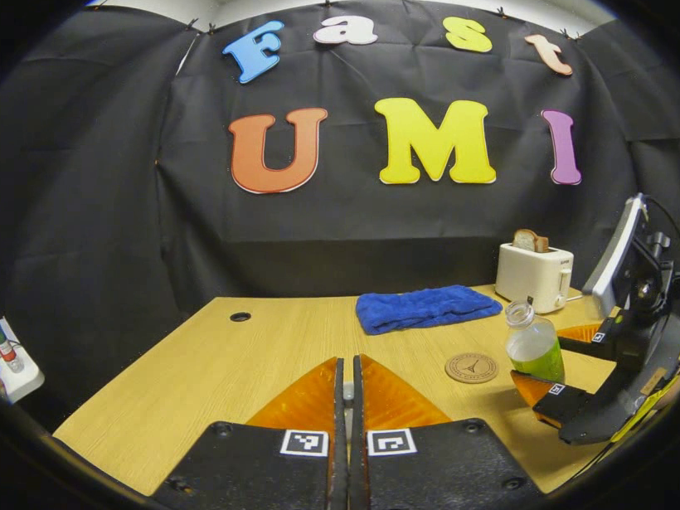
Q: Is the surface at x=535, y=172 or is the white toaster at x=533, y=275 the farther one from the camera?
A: the surface at x=535, y=172
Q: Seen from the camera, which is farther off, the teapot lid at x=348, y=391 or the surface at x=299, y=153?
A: the surface at x=299, y=153
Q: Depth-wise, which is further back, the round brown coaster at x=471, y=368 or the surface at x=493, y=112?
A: the surface at x=493, y=112
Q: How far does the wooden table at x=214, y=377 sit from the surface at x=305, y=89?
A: 84.4 centimeters
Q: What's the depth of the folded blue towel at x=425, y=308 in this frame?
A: 50.8 centimeters
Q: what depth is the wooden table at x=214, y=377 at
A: 34.7 centimeters
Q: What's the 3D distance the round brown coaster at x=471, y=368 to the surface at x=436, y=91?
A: 77.5 centimeters
